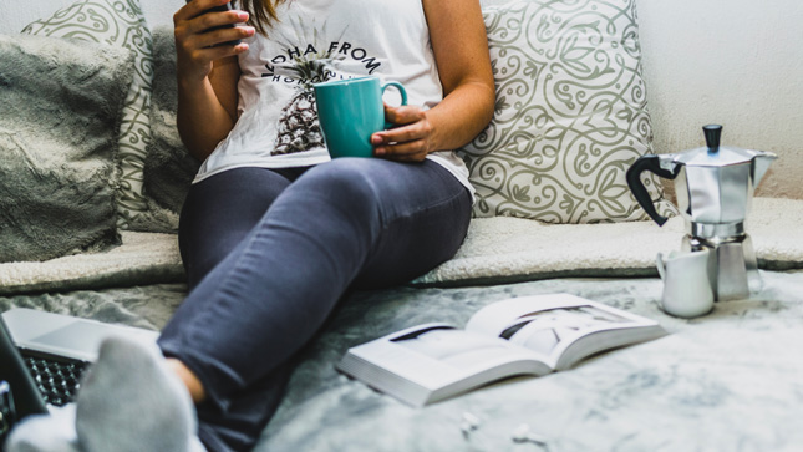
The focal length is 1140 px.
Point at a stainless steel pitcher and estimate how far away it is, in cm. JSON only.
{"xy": [711, 204], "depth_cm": 134.9}
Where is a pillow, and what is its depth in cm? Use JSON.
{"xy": [164, 130], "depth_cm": 191.5}
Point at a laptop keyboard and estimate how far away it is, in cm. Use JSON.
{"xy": [55, 376], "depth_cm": 125.2}
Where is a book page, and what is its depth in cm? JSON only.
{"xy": [550, 321], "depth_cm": 128.7}
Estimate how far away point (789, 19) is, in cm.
184.9
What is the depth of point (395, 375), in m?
1.210
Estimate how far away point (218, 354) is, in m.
1.116
